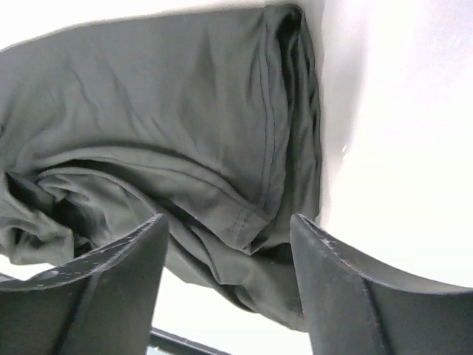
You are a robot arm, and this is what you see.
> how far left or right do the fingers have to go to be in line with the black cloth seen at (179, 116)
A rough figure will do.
4 centimeters to the left
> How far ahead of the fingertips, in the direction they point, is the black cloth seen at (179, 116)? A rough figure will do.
Roughly 8 centimeters
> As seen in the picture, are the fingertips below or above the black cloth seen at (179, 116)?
Below
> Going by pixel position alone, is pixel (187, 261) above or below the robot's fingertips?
Below
